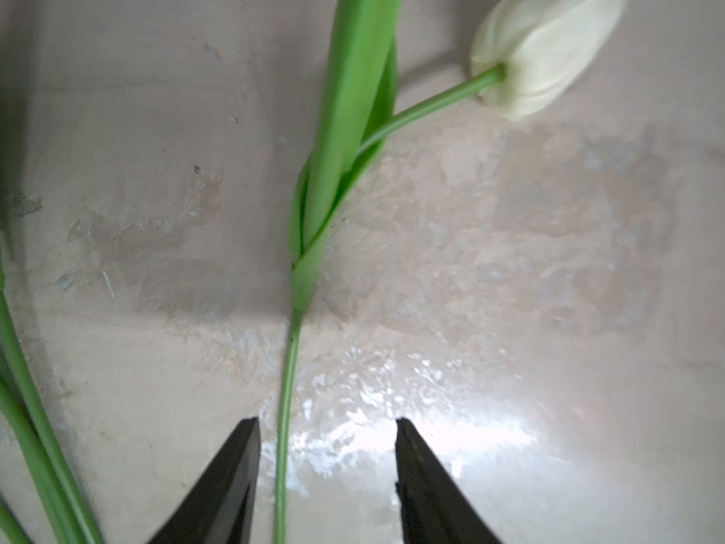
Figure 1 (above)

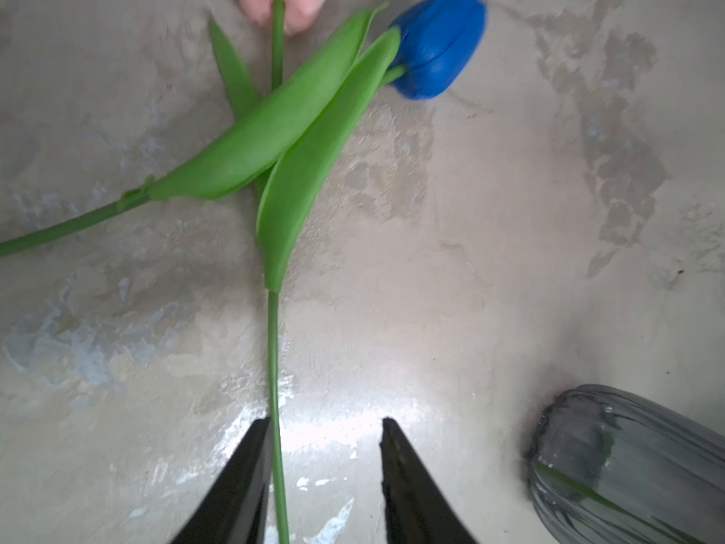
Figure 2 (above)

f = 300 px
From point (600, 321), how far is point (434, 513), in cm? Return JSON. {"result_cm": 25.0}
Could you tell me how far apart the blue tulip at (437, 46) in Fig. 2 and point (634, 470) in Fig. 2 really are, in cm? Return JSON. {"result_cm": 23.4}
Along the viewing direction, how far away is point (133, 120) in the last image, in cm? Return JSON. {"result_cm": 11.3}
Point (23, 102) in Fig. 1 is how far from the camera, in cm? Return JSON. {"result_cm": 11.1}
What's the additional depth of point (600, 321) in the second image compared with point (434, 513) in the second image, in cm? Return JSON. {"result_cm": 18.9}
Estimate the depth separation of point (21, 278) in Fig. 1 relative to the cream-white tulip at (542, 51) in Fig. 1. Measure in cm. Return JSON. {"result_cm": 2.2}
